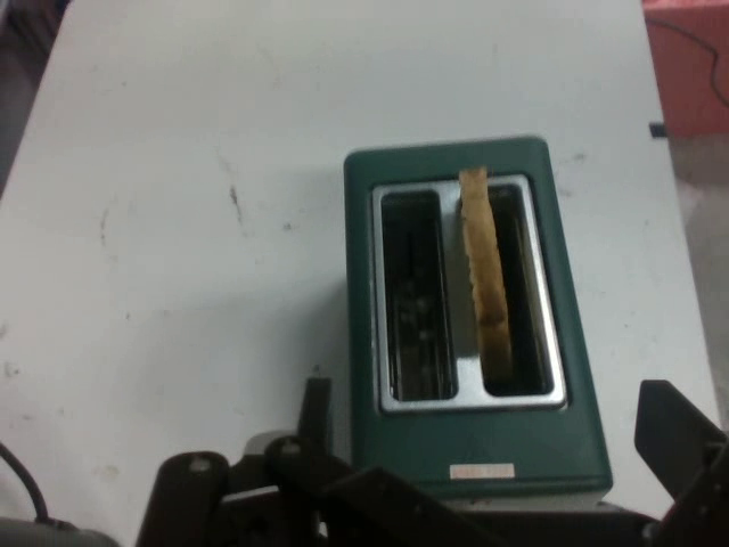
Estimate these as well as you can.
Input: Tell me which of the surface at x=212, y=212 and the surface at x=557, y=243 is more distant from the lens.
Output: the surface at x=212, y=212
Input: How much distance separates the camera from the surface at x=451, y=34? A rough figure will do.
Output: 0.70 meters
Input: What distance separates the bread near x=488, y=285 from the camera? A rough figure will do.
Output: 0.33 meters
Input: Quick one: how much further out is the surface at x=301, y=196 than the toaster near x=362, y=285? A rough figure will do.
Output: 0.23 meters
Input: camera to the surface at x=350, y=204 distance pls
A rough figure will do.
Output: 0.42 meters
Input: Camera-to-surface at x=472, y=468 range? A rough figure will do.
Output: 0.34 meters
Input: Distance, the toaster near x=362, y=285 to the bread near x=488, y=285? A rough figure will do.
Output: 0.09 meters
